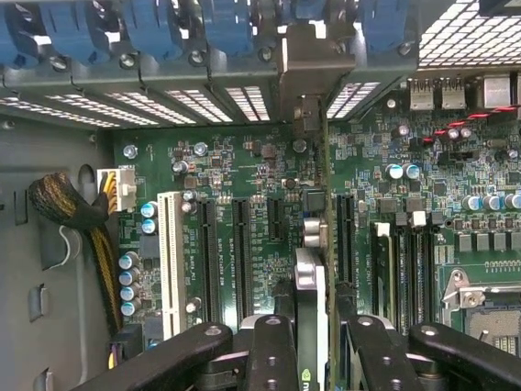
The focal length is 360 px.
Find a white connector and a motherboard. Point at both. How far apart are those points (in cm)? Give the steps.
White connector: pixel (123, 174), depth ≈ 19.6 cm
Motherboard: pixel (453, 228), depth ≈ 21.6 cm
Gap across the image ≈ 19.2 cm
Depth gap = 21.6 - 19.6 = 2.0 cm
Distance = sqrt(gap across the image^2 + depth gap^2) = sqrt(19.2^2 + 2.0^2) = 19.3 cm
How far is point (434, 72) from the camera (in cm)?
18.7
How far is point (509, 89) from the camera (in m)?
0.19
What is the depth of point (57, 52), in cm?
10.3
